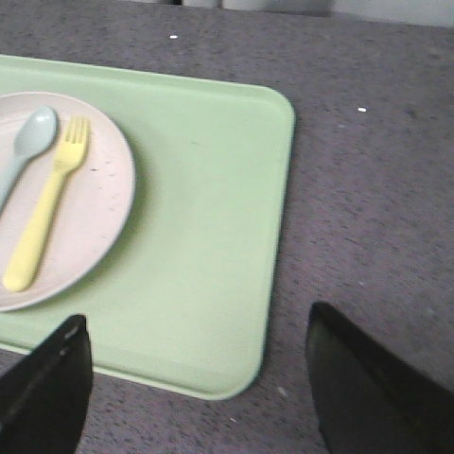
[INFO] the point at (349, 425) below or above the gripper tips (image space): below
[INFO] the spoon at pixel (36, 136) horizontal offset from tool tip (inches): 5.7 left
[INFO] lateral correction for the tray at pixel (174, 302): left
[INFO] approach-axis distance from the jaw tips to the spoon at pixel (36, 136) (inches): 12.3
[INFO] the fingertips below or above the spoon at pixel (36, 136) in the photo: below
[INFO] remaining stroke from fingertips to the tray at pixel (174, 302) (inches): 8.0
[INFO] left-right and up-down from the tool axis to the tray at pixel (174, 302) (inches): 0.7 left, 4.3 down
